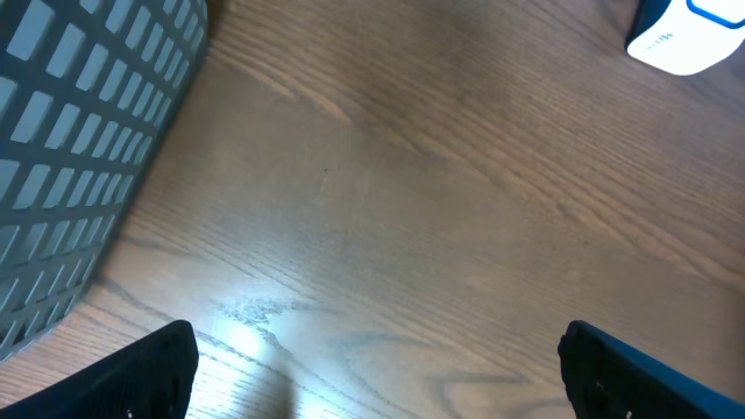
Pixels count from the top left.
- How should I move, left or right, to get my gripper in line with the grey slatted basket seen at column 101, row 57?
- left
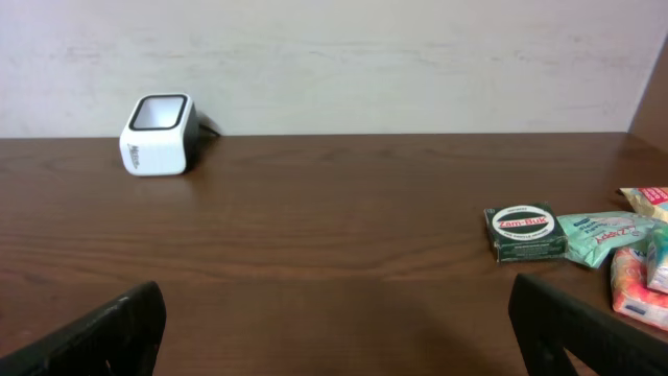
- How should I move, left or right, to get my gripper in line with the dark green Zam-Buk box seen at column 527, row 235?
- right
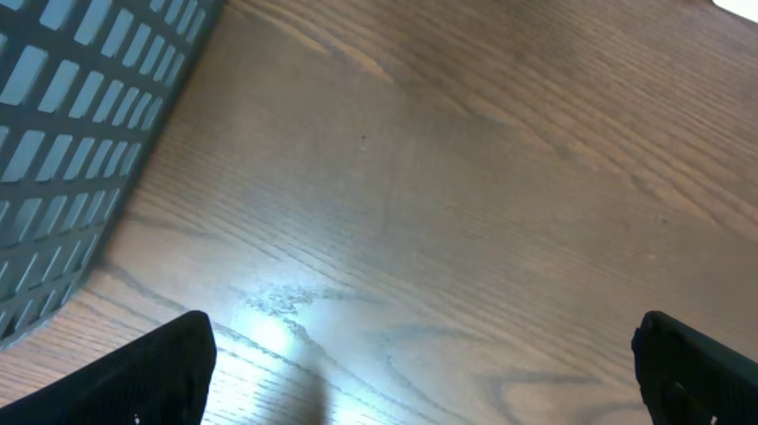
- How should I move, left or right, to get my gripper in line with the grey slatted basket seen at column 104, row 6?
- left
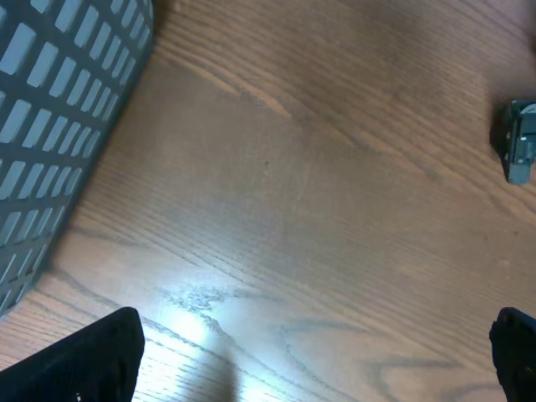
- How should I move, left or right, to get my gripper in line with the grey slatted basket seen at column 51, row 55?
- left
